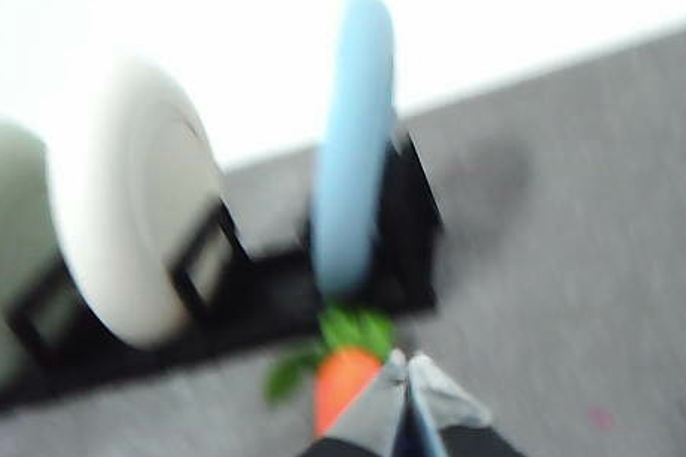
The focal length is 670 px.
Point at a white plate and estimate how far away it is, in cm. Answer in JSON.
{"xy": [134, 176], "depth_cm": 40.5}
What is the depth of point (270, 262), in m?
0.551
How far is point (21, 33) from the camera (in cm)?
78.8
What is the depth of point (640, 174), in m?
0.497
